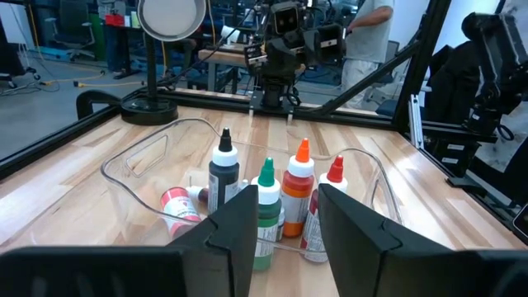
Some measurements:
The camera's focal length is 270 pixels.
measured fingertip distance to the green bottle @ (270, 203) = 0.14 meters
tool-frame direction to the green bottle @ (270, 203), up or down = down
